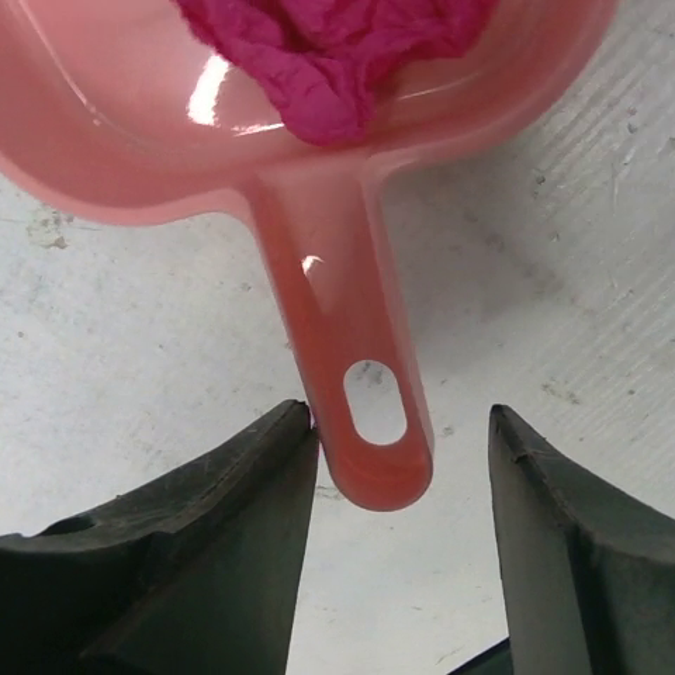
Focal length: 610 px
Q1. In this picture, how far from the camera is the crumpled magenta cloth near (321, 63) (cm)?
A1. 12.2 cm

